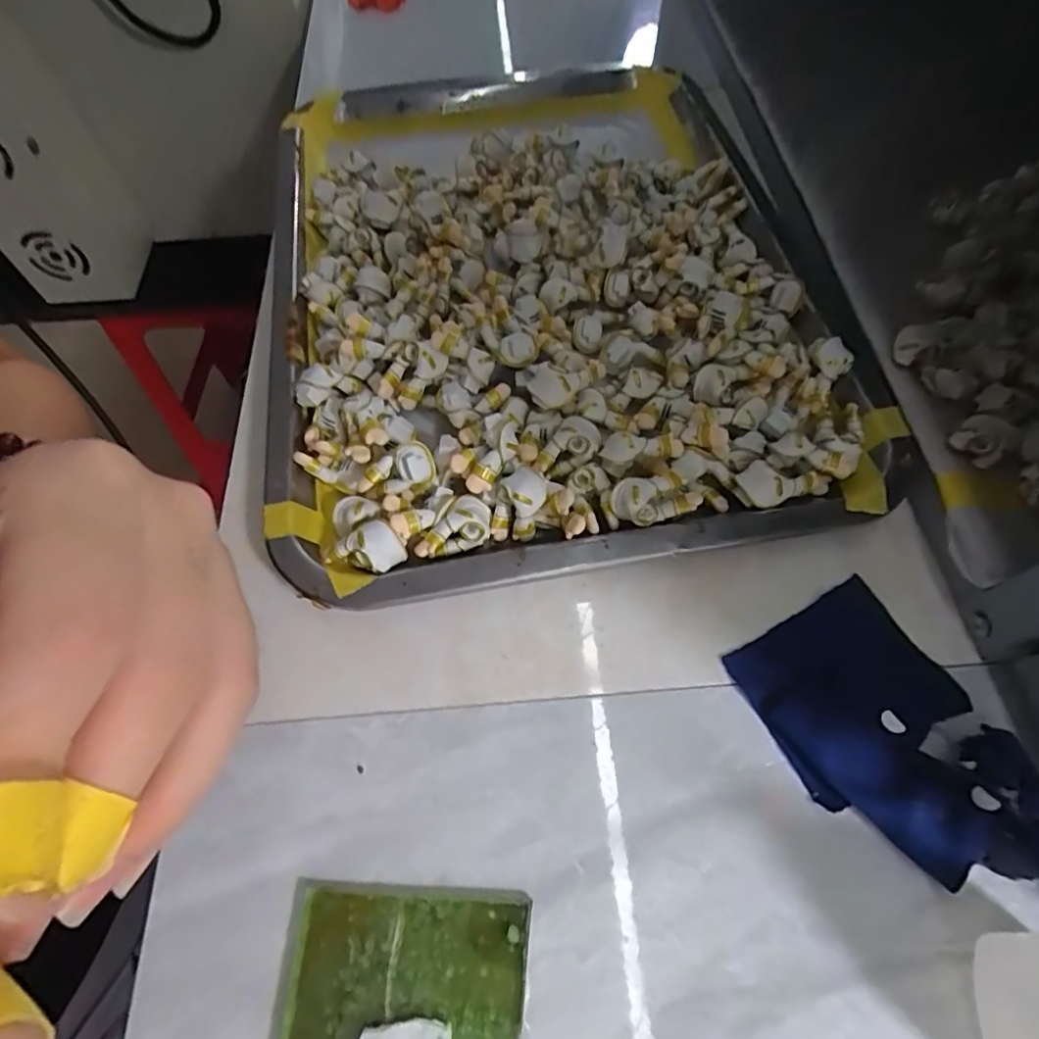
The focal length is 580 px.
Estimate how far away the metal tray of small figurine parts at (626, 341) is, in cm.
29.5
